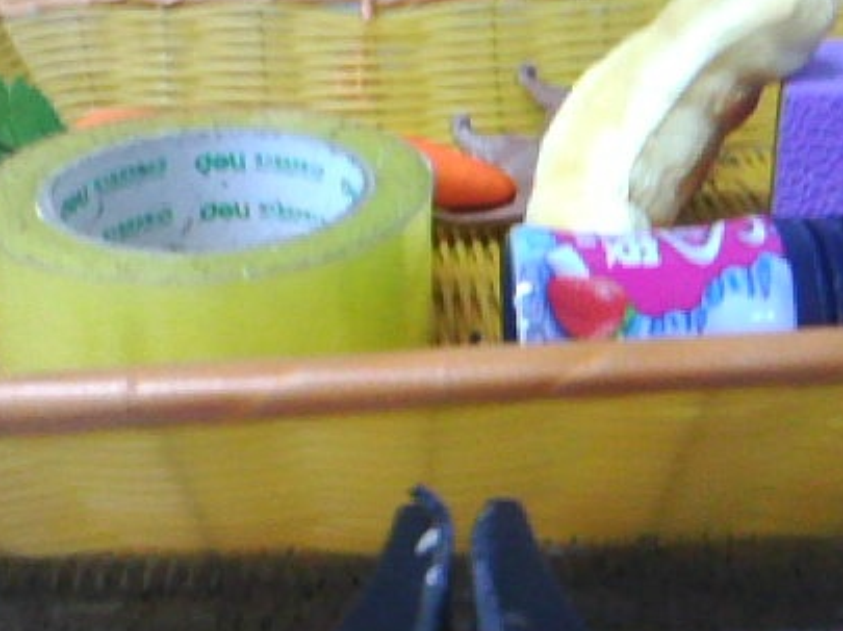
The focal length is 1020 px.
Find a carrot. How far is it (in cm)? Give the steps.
Location: (469, 184)
Edge pixels: (442, 208), (467, 153)
Span in the image = sqrt((467 - 442)**2 + (208 - 153)**2) = 60 px
Physical span ~ 2.0 cm
Depth = focal length * physical span / span in the image = 1020 * 2.0 / 60 = 34.0 cm
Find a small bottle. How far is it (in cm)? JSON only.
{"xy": [756, 271], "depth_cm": 21.9}
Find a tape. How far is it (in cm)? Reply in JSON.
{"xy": [329, 275], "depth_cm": 21.7}
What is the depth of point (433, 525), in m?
0.104
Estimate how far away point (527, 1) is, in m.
0.403
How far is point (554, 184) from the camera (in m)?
0.307
